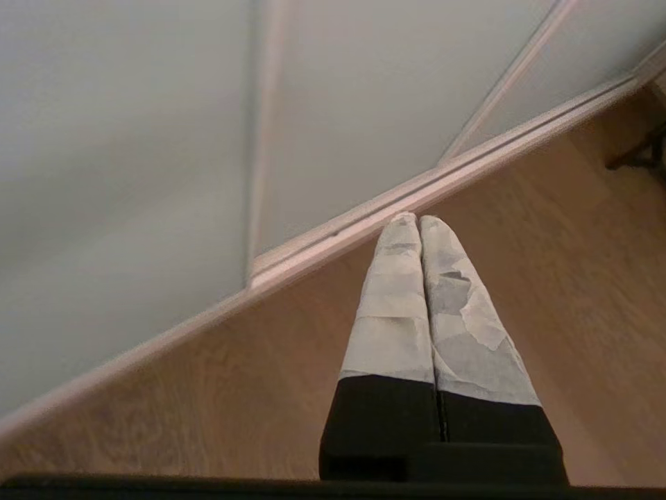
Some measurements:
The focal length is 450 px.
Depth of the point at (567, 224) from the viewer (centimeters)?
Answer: about 115.0 cm
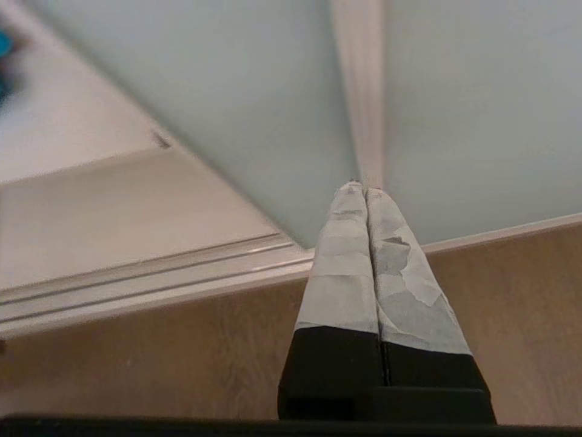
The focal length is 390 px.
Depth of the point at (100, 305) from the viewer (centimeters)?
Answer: about 90.8 cm
